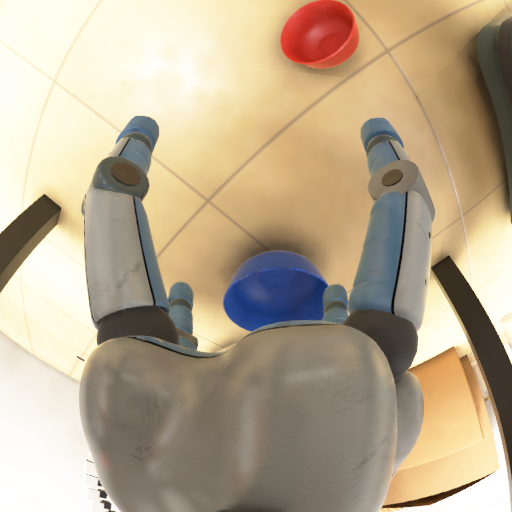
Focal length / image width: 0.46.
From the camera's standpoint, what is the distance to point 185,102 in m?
0.251

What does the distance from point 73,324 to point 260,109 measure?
87.8 centimetres

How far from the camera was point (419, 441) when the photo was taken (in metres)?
0.588

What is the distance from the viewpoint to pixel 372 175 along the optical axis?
0.084 m

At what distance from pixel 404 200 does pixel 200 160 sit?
0.298 meters

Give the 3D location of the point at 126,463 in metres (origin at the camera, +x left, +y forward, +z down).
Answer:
(0.025, 0.028, 0.041)

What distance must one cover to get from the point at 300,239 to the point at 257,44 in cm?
30.3

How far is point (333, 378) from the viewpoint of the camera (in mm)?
28

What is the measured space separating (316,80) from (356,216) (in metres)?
0.219

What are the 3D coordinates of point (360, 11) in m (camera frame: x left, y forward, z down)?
(-0.129, 0.157, -0.302)

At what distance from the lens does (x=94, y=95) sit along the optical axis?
0.746 ft

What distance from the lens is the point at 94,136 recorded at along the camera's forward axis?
26.9 cm

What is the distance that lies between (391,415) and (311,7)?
0.328 m

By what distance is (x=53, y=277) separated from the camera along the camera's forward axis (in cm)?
48.4

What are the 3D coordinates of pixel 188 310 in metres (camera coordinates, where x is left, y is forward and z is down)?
(0.050, 0.167, 0.040)

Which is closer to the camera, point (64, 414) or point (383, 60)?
point (383, 60)

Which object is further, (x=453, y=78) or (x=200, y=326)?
(x=200, y=326)

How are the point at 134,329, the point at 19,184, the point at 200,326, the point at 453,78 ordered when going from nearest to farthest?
the point at 134,329
the point at 453,78
the point at 19,184
the point at 200,326

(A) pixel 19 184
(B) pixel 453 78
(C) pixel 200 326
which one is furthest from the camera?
(C) pixel 200 326

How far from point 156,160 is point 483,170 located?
56.8 cm

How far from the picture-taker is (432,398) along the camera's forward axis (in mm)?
671

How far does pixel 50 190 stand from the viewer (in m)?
0.321

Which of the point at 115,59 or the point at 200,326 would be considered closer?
the point at 115,59
